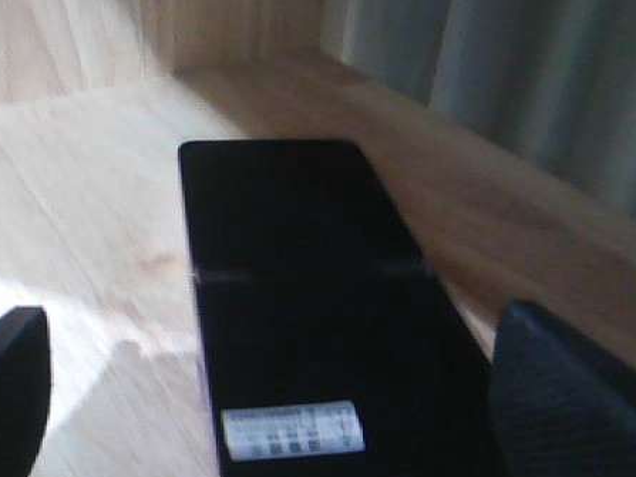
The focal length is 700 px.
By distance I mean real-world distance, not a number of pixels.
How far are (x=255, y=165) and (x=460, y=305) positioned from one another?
104 millimetres

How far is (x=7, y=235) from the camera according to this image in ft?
0.80

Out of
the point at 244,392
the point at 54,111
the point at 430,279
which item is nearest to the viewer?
the point at 244,392

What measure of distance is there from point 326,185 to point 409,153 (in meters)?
0.06

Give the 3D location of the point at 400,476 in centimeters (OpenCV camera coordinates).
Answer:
(1.9, 5.5, 17.2)

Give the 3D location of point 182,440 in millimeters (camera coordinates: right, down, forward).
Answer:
(-35, 51, 184)

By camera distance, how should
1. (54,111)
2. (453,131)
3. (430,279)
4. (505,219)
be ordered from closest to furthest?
1. (430,279)
2. (505,219)
3. (54,111)
4. (453,131)

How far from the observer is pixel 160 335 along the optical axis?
0.21m

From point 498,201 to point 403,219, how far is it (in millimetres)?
53

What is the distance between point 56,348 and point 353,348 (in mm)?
86

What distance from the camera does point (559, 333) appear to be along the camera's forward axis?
0.11 metres

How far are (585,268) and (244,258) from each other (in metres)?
0.12

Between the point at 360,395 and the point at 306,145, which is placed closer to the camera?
the point at 360,395

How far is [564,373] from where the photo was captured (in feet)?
0.33

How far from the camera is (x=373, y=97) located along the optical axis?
38.0 centimetres

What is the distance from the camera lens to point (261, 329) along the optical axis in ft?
0.68

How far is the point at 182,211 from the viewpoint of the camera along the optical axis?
0.27 m

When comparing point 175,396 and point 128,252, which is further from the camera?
point 128,252

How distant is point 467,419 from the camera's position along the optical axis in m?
0.19

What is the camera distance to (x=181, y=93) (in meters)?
0.36

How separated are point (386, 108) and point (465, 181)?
7.8 centimetres

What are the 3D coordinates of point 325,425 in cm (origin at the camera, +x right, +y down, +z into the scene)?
(0.2, 4.6, 18.1)

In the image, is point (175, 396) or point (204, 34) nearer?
point (175, 396)
